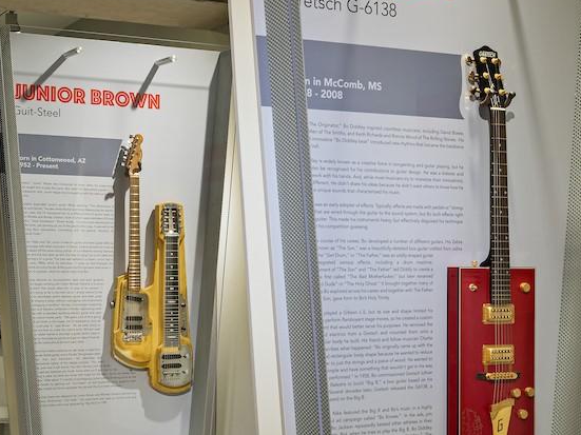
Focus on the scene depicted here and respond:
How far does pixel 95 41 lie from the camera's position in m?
3.54

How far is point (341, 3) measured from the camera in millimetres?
1670

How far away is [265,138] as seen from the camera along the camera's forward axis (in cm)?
164

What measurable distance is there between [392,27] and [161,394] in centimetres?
230

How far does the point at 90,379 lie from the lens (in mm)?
3527

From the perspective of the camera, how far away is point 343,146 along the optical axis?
1.65 m

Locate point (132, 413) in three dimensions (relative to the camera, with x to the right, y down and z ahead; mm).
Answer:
(-566, 701, 3639)

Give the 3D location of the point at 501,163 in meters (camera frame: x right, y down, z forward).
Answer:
(0.37, -0.10, 1.82)

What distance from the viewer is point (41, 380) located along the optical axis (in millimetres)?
3416

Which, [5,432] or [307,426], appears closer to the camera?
[307,426]

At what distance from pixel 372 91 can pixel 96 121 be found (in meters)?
2.02

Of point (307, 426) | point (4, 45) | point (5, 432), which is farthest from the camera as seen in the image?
point (5, 432)

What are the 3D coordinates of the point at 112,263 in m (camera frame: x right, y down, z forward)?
(-0.62, 0.16, 3.53)

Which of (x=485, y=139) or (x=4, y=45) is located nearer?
(x=485, y=139)

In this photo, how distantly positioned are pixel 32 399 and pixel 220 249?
33.5 inches

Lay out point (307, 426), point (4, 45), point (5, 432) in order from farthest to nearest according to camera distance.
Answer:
point (5, 432), point (4, 45), point (307, 426)

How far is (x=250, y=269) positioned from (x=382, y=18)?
47 centimetres

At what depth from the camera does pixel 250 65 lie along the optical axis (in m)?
1.75

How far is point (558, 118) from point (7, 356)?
2.84 metres

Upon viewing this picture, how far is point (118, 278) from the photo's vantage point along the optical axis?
3542 millimetres

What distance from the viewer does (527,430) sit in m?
1.84

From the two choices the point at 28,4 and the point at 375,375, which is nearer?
the point at 375,375

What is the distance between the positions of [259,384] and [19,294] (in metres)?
1.83
